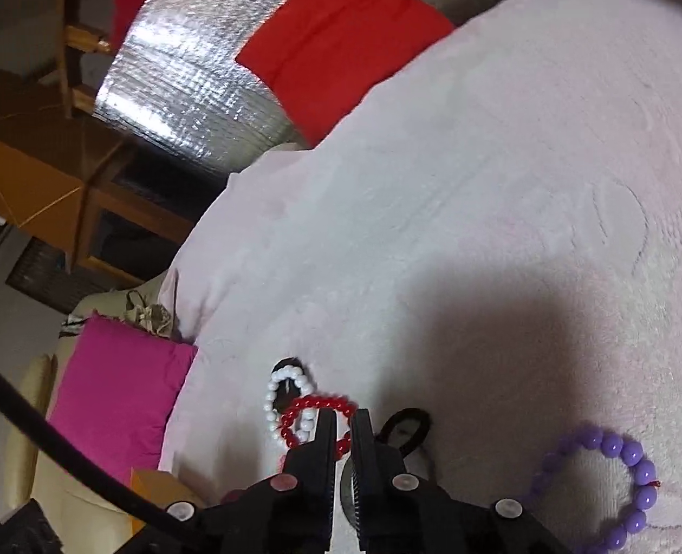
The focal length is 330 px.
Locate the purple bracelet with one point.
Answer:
(615, 490)

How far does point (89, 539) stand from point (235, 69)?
127.6 cm

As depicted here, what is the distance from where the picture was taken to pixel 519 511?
0.193 ft

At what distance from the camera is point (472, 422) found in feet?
0.441

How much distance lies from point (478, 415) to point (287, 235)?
0.353 metres

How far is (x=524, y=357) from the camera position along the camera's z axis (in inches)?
5.15

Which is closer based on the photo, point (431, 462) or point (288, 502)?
point (288, 502)

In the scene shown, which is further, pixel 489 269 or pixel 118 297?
pixel 118 297

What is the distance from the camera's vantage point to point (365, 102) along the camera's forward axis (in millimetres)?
453

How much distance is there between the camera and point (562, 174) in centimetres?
15.6

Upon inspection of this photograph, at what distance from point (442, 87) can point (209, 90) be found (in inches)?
29.08

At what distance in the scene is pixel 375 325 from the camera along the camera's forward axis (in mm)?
216

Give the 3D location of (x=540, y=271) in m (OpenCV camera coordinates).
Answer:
(0.098, -0.006, 0.144)

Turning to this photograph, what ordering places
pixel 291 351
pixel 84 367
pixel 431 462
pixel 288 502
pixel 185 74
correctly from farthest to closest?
pixel 185 74 > pixel 84 367 > pixel 291 351 > pixel 431 462 > pixel 288 502

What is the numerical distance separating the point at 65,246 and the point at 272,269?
1.029 meters

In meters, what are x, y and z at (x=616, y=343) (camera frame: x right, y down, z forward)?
(0.114, 0.022, 0.101)

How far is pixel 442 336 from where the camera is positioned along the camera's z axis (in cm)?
17.2

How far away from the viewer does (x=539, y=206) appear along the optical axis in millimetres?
159
